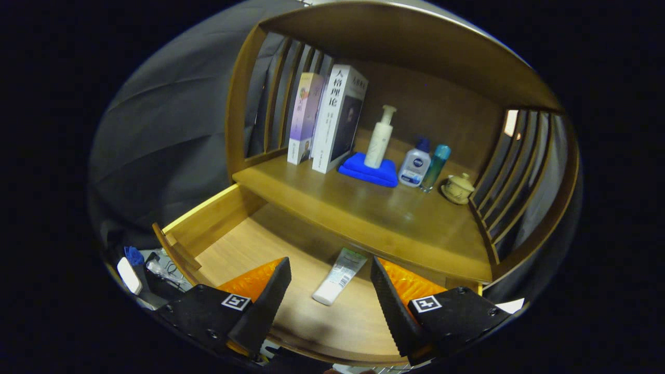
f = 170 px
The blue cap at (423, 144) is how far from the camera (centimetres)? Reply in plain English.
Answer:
The blue cap at (423, 144) has a depth from the camera of 32.7 centimetres.
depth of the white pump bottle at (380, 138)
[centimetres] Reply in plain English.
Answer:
Measured from the camera, the white pump bottle at (380, 138) is 36.3 centimetres away.
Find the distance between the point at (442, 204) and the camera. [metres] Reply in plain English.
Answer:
The range from the camera to the point at (442, 204) is 0.337 metres.
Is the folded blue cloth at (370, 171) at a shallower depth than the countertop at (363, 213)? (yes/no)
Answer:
no
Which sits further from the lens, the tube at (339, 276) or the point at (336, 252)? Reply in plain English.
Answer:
Depth comparison of the point at (336, 252) and the tube at (339, 276): the farther is the point at (336, 252).
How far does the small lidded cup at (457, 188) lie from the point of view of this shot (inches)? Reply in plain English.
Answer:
Relative to the camera, the small lidded cup at (457, 188) sits at a depth of 13.3 inches.
